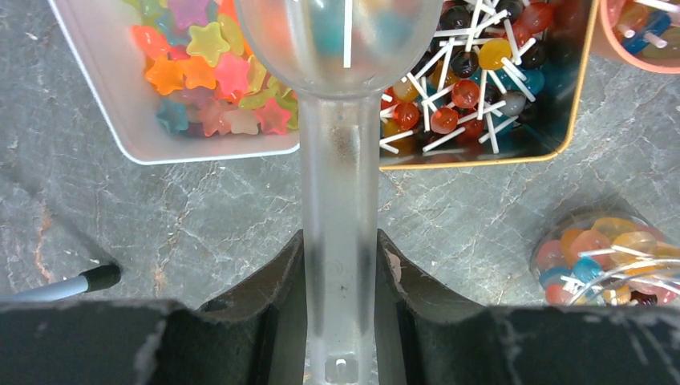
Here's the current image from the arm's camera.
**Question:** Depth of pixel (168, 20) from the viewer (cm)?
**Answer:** About 17.9cm

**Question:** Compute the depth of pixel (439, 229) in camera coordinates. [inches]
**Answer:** About 9.6in

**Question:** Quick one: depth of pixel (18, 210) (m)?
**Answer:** About 0.281m

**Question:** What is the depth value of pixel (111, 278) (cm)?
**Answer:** About 28.9cm

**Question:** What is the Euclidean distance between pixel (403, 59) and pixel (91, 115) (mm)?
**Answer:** About 234mm

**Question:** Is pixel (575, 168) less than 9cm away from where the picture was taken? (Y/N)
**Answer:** N

